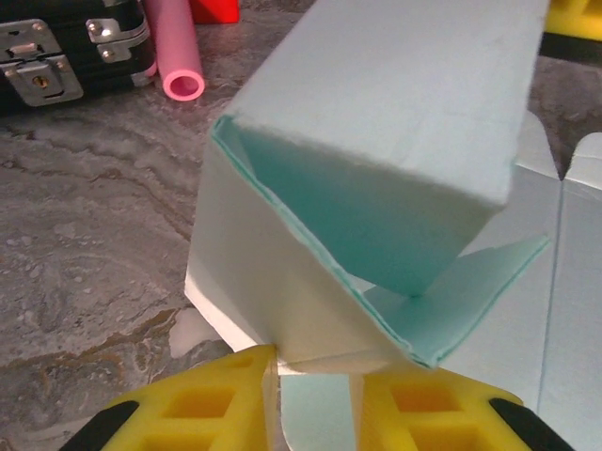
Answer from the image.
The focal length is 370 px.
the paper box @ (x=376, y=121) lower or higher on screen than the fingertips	higher
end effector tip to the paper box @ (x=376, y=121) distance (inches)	2.5
